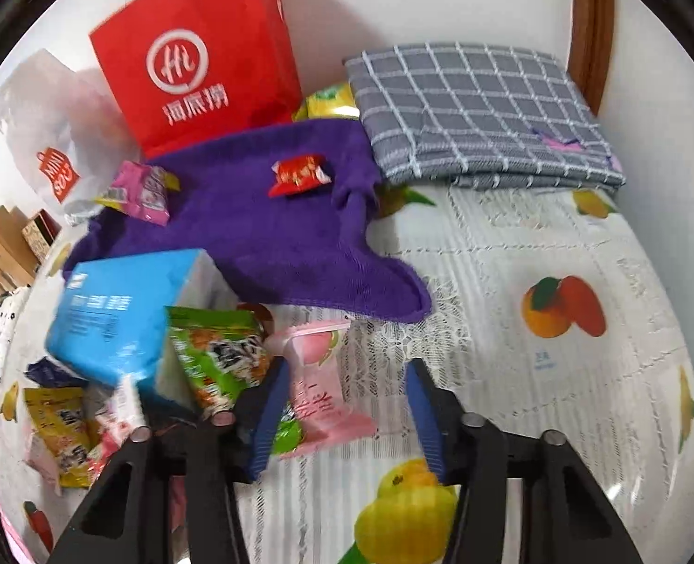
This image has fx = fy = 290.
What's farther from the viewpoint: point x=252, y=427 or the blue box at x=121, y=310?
The blue box at x=121, y=310

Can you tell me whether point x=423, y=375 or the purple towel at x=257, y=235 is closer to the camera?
Point x=423, y=375

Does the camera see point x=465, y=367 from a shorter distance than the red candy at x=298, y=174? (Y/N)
Y

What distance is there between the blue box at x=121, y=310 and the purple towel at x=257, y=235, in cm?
12.7 centimeters

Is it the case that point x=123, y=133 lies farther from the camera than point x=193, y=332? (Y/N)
Y

